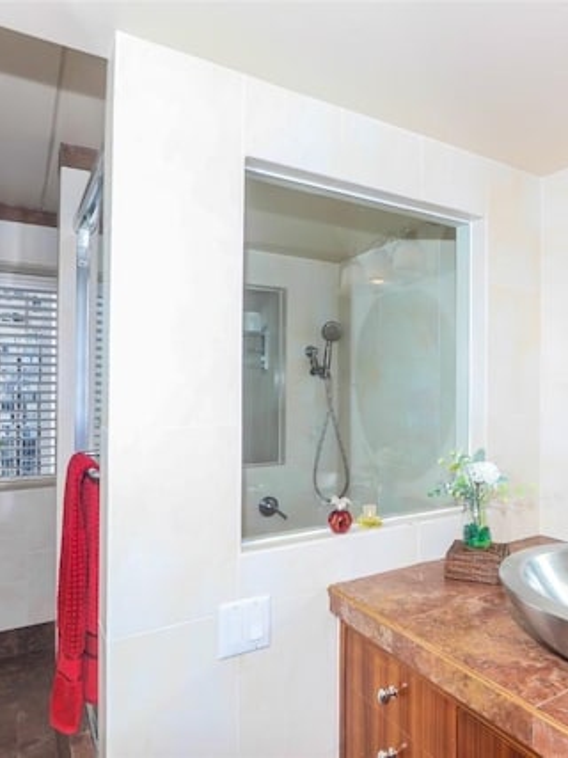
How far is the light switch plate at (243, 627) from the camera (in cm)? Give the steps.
Opposite edges: (244, 598), (243, 654)
Actual span ≈ 12.5 cm
Span in pixels = √((244 − 243)² + (654 − 598)²) = 56 px
Focal length ≈ 520 px
Depth = focal length × actual span ÷ span in pixels = 520 × 12.5 ÷ 56 = 116.1 cm
